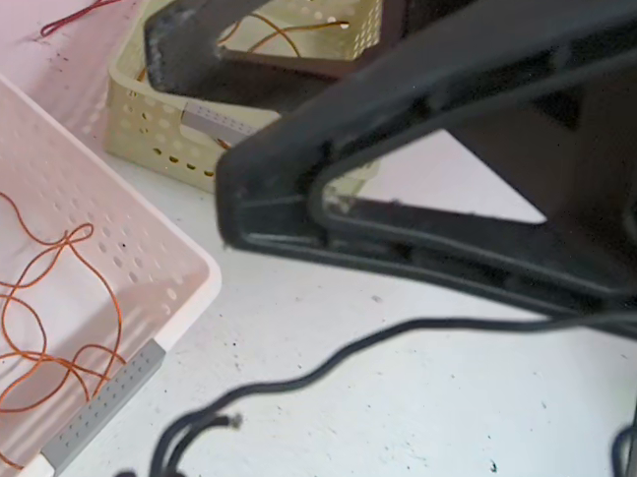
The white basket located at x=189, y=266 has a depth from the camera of 39 cm.
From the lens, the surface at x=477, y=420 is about 51 cm away.
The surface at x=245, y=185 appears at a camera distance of 10 cm.
